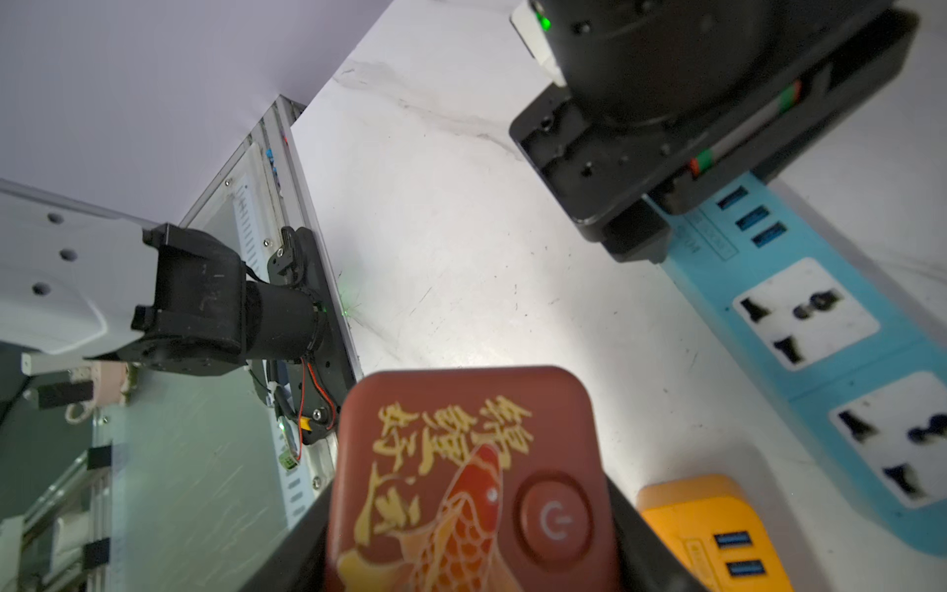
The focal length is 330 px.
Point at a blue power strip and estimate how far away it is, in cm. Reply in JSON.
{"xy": [805, 312], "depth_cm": 13.5}
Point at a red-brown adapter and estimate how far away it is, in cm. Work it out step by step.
Pixel: (462, 487)
Edges: (335, 479), (606, 479)
Span in pixels = 606 − 335 = 271 px
True span ≈ 5.4 cm
Distance from the camera = focal length × true span / span in pixels = 330 × 5.4 / 271 = 6.6 cm
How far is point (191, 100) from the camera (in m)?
0.419
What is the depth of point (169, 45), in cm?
37.3
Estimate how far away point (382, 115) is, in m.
0.344
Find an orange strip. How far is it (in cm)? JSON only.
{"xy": [718, 538], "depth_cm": 13.8}
